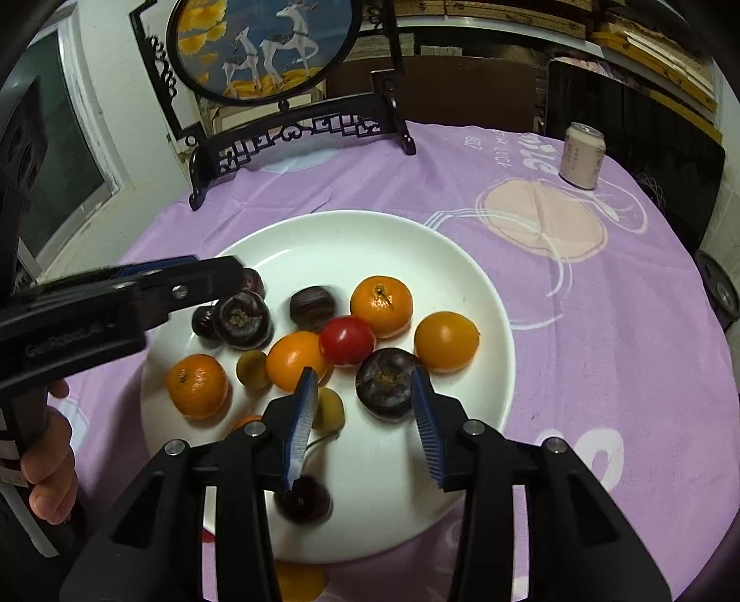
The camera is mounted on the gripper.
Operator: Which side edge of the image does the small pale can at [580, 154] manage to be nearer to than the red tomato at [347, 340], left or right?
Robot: right
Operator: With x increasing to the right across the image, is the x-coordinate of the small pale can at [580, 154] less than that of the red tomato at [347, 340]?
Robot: no
